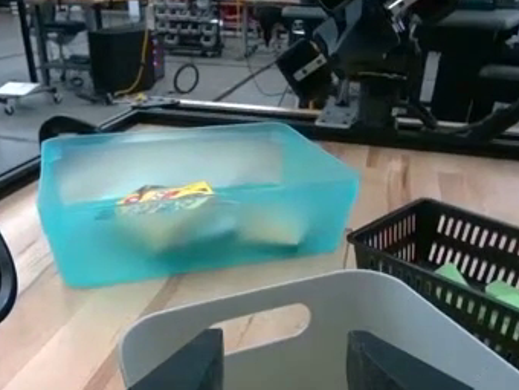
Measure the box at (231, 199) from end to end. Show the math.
Actual size ≈ 26.9 cm
Edge pixels: (40, 214), (357, 190)
Apparent size = √((357 − 40)² + (214 − 190)²) = 318 px
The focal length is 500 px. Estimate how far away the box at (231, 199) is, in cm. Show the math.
Distance = focal length × actual size ÷ apparent size = 500 × 26.9 ÷ 318 = 42.3 cm
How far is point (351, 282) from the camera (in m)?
0.279
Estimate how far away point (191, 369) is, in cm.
8.4
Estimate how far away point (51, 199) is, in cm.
40.9
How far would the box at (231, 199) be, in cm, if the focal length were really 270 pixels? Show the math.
Distance = focal length × actual size ÷ apparent size = 270 × 26.9 ÷ 318 = 22.8 cm
